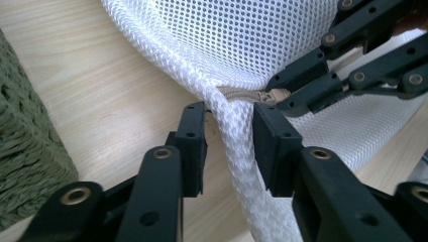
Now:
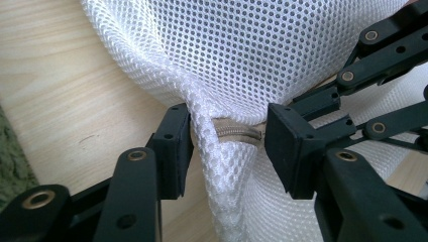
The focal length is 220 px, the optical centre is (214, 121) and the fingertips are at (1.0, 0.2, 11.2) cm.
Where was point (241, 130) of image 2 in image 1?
[242, 92]
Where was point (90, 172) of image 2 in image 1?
[109, 144]
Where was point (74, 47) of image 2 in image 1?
[93, 44]
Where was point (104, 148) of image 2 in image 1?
[120, 125]
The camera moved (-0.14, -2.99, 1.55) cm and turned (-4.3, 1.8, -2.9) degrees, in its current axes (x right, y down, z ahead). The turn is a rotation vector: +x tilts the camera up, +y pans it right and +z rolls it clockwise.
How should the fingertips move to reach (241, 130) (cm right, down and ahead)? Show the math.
In image 1: (242, 92)
Lens distortion: small
Without the rotation = (242, 92) rotated by (4.3, -1.8, 2.9) degrees = (237, 76)
Parallax in y = 76 - 130 = -54 px
Pixels from centre = 76 - 121 = -45 px
Depth = (focal length · move down - pixels from centre · move ahead) / parallax = (220 · (-2.99) - (-45) · 1.55) / (-54) = (-657.8 - (-69.75)) / (-54) = -588.05 / (-54) = 10.9 cm
Right of the camera = (x - centre x) · depth / focal length = (241 - 214) · 10.9 / 220 = 1.3 cm
Down from the camera = (y - centre y) · depth / focal length = (130 - 121) · 10.9 / 220 = 0.4 cm
From the fingertips = (right, down, depth) - fingertips = (1.3, 0.4, 10.9) - (1.0, 0.2, 11.2) = (0.3, 0.2, -0.3) cm
Between the fingers? yes
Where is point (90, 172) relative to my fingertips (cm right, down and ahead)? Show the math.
In image 1: (109, 144)
Lens distortion: small
Without the rotation = (109, 144) rotated by (4.3, -1.8, 2.9) degrees = (100, 122)
Parallax in y = 122 - 172 = -50 px
Pixels from centre = 122 - 121 = 1 px
Depth = (focal length · move down - pixels from centre · move ahead) / parallax = (220 · (-2.99) - 1 · 1.55) / (-50) = (-657.8 - 1.55) / (-50) = -659.35 / (-50) = 13.2 cm
Right of the camera = (x - centre x) · depth / focal length = (90 - 214) · 13.2 / 220 = -7.4 cm
Down from the camera = (y - centre y) · depth / focal length = (172 - 121) · 13.2 / 220 = 3.1 cm
From the fingertips = (right, down, depth) - fingertips = (-7.4, 3.1, 13.2) - (1.0, 0.2, 11.2) = (-8.4, 2.9, 2.0) cm
Between the fingers? no
